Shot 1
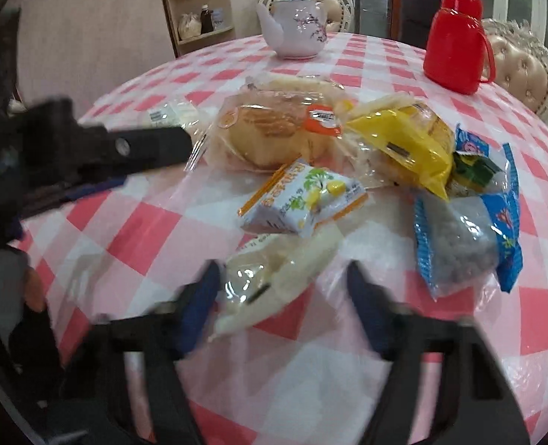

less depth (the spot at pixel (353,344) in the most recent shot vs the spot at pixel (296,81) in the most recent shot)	spot at pixel (353,344) in the most recent shot
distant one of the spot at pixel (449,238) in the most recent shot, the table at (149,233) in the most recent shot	table at (149,233) in the most recent shot
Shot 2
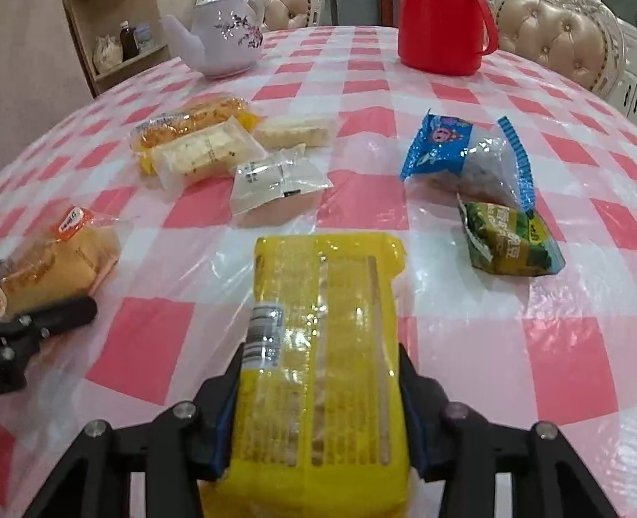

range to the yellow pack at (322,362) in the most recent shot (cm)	9
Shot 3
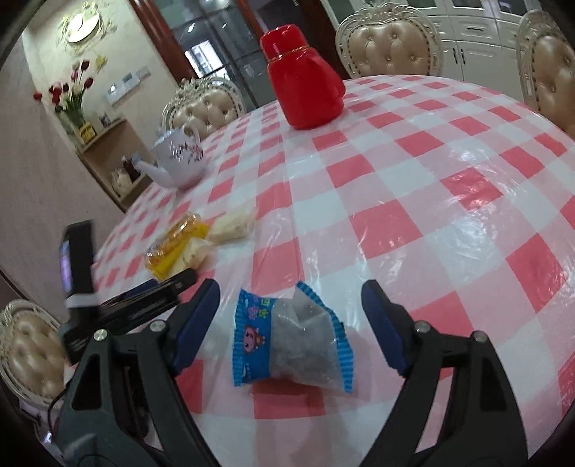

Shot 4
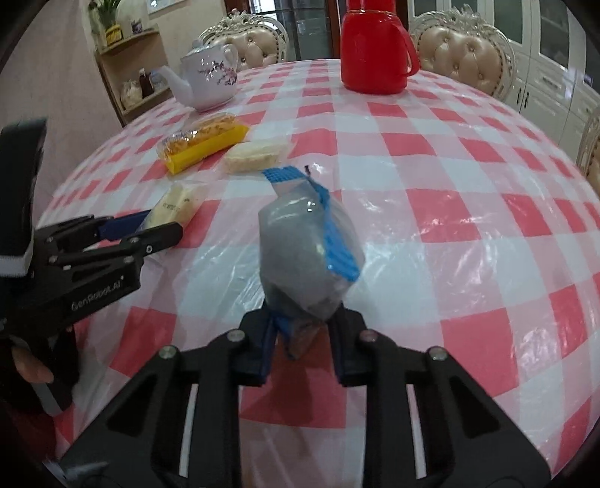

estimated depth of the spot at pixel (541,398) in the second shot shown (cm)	10
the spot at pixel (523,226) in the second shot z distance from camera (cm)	14
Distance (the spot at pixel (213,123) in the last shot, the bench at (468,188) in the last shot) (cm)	29
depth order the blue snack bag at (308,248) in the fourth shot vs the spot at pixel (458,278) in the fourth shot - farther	spot at pixel (458,278) in the fourth shot
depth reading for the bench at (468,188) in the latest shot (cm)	17
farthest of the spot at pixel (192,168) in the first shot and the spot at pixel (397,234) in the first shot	spot at pixel (192,168) in the first shot
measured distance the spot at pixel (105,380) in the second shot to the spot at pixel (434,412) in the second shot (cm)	15
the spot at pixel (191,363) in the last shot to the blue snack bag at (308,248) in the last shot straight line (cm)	6
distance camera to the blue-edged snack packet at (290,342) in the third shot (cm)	11
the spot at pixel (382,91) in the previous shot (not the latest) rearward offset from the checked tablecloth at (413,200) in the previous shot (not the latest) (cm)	24
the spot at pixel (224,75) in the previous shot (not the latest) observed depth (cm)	124
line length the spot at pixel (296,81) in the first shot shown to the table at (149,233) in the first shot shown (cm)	17
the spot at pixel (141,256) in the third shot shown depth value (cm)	37
